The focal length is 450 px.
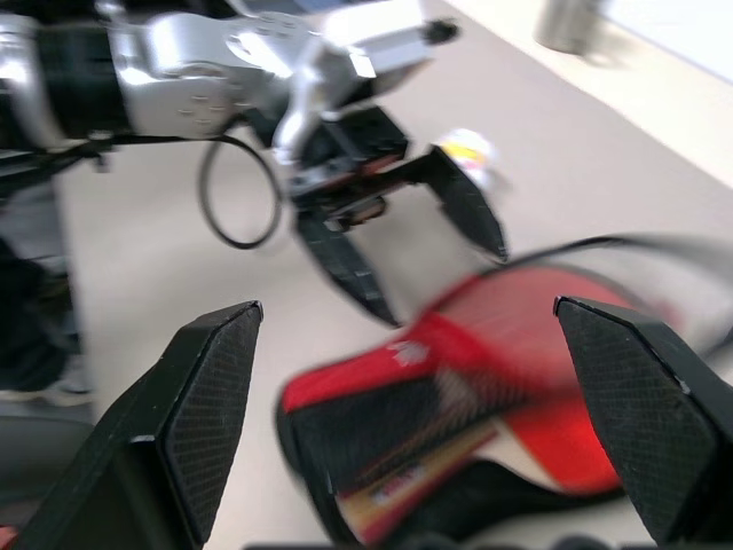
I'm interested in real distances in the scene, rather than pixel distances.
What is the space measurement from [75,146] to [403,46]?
0.186 meters

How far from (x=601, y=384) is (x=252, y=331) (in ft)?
0.240

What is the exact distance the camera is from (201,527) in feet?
0.224

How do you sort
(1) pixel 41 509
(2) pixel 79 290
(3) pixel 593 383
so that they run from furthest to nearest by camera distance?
(2) pixel 79 290, (3) pixel 593 383, (1) pixel 41 509

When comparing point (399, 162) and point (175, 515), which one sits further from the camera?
point (399, 162)

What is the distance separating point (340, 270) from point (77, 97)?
157 mm

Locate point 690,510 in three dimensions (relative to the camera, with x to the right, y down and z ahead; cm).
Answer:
(4.7, 3.4, 6.3)

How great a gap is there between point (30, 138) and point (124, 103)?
2.02 inches

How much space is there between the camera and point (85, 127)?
0.236 meters

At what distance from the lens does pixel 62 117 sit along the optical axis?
227 millimetres

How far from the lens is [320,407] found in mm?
290

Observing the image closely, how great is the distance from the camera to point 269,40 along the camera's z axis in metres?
0.238

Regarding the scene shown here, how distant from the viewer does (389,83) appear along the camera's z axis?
21.8 centimetres

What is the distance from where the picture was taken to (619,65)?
648 millimetres

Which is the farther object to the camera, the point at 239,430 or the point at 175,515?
the point at 239,430

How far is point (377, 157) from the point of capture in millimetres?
233

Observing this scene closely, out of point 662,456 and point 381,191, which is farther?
point 381,191

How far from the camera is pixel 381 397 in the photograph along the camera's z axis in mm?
295

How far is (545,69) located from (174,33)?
564mm

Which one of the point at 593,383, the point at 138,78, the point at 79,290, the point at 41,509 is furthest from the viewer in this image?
the point at 79,290

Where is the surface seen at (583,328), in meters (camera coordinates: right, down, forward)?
(0.048, 0.012, 0.094)

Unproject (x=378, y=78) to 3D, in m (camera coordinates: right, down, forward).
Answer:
(0.009, -0.089, 0.206)
